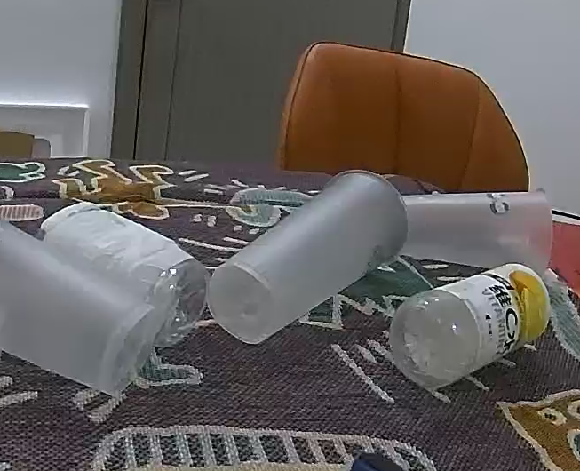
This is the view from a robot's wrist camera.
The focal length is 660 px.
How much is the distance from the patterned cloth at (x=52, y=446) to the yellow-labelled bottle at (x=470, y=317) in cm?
The distance separating the patterned cloth at (x=52, y=446) and the yellow-labelled bottle at (x=470, y=317) is roughly 26 centimetres.
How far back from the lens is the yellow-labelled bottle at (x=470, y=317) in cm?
The distance from the camera to the yellow-labelled bottle at (x=470, y=317) is 40 centimetres.
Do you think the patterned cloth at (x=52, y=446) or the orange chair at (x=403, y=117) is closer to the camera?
Measured from the camera, the closer of the patterned cloth at (x=52, y=446) and the orange chair at (x=403, y=117) is the patterned cloth.
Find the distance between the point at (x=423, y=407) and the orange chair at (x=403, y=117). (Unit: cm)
The distance from the point at (x=423, y=407) to the orange chair at (x=403, y=117) is 77 centimetres.
